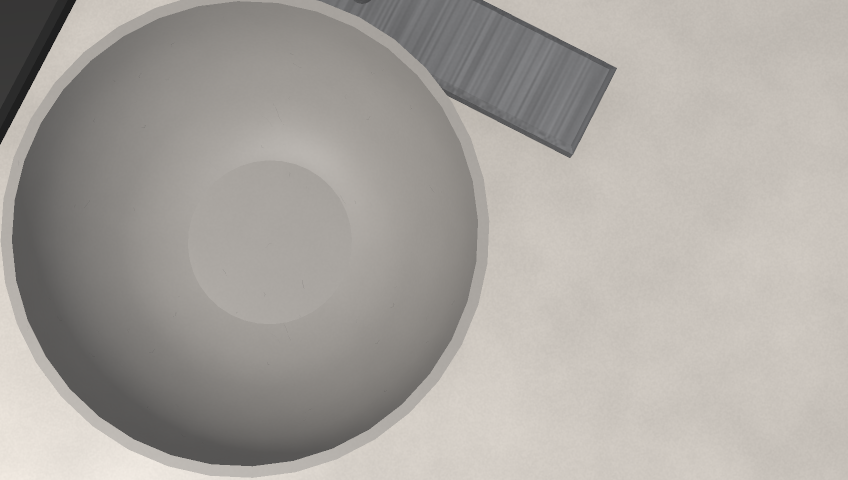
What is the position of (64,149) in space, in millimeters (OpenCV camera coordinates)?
(-101, -25, 325)

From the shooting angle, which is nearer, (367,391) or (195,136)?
(367,391)

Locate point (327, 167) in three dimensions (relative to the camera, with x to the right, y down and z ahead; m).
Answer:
(-0.030, -0.022, 0.357)

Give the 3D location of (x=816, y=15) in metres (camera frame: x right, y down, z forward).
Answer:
(0.124, -0.071, 0.365)

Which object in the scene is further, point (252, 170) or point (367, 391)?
point (252, 170)

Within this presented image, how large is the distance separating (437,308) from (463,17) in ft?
0.298

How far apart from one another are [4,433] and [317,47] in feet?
0.505

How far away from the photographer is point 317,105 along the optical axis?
1.150 feet

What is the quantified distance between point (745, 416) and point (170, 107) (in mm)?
199

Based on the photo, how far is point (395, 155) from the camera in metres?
0.346

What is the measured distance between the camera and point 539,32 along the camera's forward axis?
0.353 m

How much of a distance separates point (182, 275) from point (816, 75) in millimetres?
208

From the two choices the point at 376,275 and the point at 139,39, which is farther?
the point at 376,275

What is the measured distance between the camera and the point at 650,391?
35.8cm

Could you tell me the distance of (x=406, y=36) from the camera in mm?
353

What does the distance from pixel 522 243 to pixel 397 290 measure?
0.043 meters

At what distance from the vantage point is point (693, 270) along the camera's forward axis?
0.360 meters

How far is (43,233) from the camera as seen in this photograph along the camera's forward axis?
323 millimetres

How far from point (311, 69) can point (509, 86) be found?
0.060 metres

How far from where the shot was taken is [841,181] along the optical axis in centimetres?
36.2

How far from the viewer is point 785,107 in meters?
0.363
